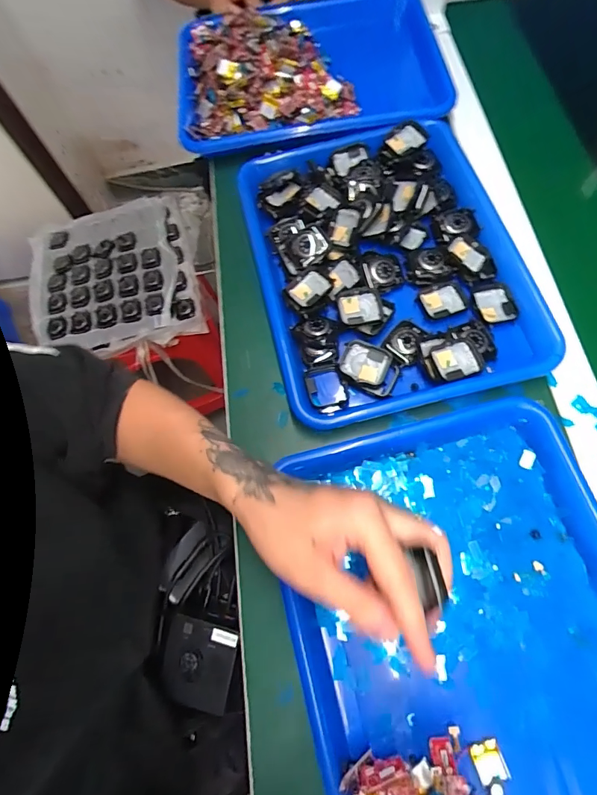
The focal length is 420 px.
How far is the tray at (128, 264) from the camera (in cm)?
85.1
